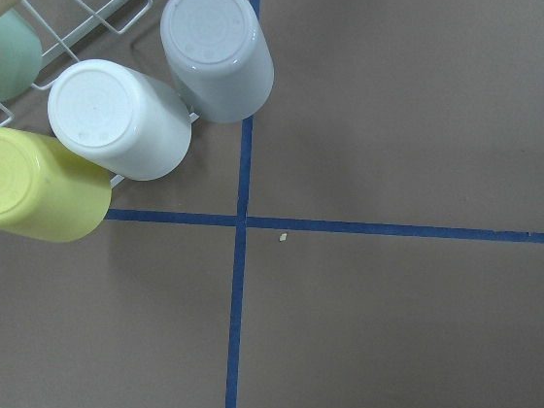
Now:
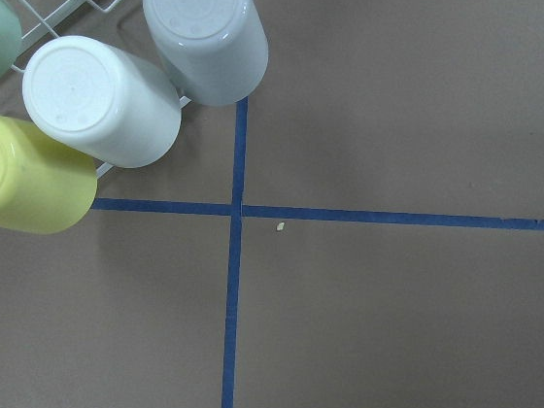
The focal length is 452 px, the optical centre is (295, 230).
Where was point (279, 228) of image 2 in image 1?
[282, 239]
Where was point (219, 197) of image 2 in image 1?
[225, 209]
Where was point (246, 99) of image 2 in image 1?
[252, 116]
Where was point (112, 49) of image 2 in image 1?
[131, 71]
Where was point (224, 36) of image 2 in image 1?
[235, 61]
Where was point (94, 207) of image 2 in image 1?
[107, 217]
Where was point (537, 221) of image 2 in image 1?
[529, 234]
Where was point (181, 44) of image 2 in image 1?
[194, 68]
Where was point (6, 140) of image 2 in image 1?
[32, 154]
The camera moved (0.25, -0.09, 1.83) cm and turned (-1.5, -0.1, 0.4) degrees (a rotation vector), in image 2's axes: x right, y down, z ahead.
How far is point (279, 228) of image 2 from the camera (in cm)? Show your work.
Same point in image 1: (282, 239)
Lens distortion: small
With the camera's turn undone = (282, 239) rotated by (1.5, 0.1, -0.4) degrees = (283, 227)
Shift in x = 283 - 279 = 4 px, too small to triangulate
Depth by eye ~ 39.3 cm
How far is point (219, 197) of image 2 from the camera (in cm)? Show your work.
Same point in image 1: (225, 209)
Lens distortion: small
With the camera's turn undone = (225, 209) rotated by (1.5, 0.1, -0.4) degrees = (226, 198)
Shift in x = 226 - 219 = 7 px, too small to triangulate
Depth by eye ~ 39.3 cm
